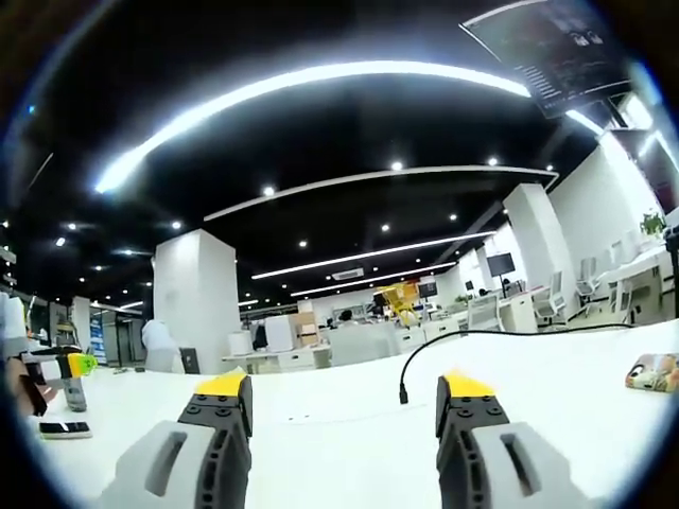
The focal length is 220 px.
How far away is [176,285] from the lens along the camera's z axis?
2551mm

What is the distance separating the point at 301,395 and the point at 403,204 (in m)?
3.881

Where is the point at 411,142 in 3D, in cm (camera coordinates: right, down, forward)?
(87.9, -166.8, 249.2)

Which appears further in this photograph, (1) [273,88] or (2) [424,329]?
(2) [424,329]

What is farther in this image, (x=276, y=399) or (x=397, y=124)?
(x=397, y=124)

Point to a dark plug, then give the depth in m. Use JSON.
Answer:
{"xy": [403, 393], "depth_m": 0.385}

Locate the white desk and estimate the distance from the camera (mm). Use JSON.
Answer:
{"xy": [318, 425], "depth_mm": 352}

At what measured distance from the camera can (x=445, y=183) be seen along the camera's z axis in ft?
11.153

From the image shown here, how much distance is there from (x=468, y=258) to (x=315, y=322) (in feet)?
15.184

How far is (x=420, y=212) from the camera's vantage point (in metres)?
4.244

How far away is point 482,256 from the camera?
17.767 ft

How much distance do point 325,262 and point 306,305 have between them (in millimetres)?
1230

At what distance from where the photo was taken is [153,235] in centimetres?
312.5

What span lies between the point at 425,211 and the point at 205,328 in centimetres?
435.3

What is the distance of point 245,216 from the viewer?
3503 millimetres

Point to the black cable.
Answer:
(456, 332)

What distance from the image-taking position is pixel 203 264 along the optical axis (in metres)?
2.728

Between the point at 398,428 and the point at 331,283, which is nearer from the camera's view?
the point at 398,428

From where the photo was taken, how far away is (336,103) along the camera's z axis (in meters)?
1.847

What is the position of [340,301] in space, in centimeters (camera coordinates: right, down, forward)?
(-9.0, 78.6, 562.0)

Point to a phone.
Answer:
(651,373)
